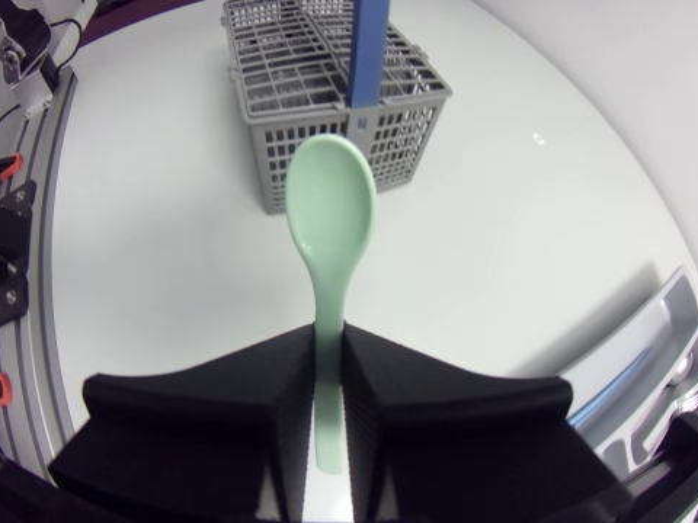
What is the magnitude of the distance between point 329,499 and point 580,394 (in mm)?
250

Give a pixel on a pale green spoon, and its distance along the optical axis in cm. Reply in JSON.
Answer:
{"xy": [333, 240], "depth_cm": 9.5}

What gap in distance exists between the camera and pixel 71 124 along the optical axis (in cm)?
31.6

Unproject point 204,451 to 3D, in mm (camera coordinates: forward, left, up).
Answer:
(37, 19, -26)

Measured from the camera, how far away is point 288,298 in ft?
0.857

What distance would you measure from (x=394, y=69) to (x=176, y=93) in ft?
0.981

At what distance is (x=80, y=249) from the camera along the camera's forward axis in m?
0.252

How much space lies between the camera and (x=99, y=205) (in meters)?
0.273

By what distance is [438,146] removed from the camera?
347 mm

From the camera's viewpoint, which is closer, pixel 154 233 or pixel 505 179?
pixel 154 233

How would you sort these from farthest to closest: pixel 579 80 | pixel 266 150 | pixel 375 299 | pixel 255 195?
pixel 579 80 > pixel 255 195 > pixel 375 299 > pixel 266 150

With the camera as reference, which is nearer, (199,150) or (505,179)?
(199,150)

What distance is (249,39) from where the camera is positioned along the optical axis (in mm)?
221

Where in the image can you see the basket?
(339, 87)

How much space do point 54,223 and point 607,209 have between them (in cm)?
69.0

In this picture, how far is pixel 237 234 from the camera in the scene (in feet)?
0.913

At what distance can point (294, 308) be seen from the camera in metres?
0.258

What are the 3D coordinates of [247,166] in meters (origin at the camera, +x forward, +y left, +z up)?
(0.309, 0.100, 0.094)

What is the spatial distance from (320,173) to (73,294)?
0.297 metres
